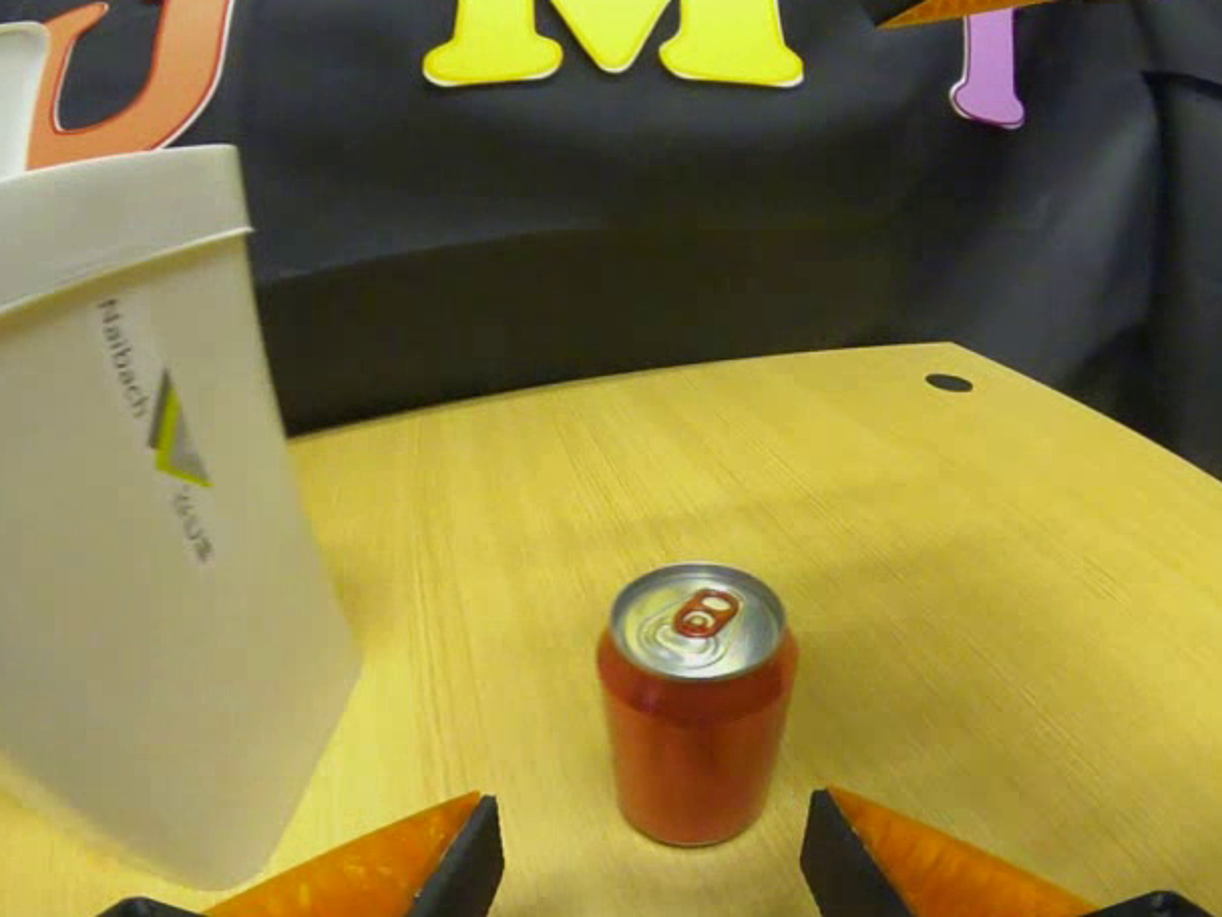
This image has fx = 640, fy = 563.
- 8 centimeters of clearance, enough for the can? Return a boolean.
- true
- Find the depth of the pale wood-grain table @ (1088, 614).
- approx. 32.5 centimeters
